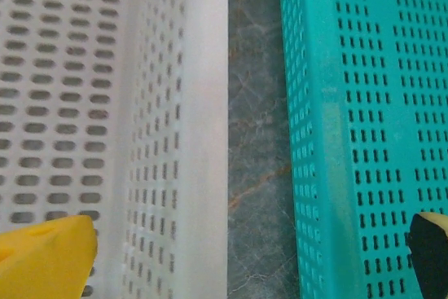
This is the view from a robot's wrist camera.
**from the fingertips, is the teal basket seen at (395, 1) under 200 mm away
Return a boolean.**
False

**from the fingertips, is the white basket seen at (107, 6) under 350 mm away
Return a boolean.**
True

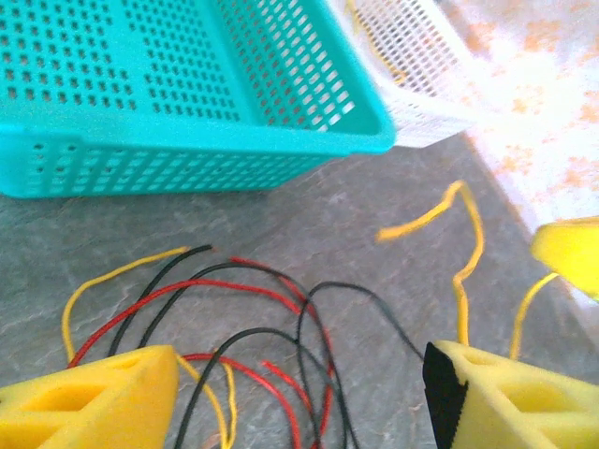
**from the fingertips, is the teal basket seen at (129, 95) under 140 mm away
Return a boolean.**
False

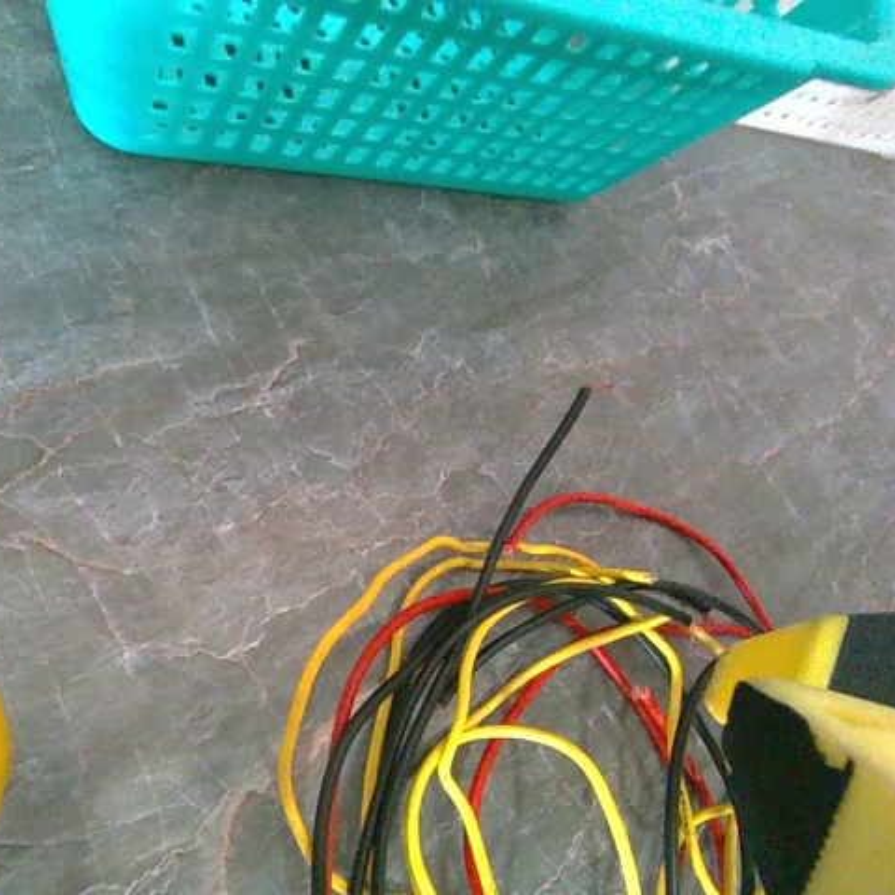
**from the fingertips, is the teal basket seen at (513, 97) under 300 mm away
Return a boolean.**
True

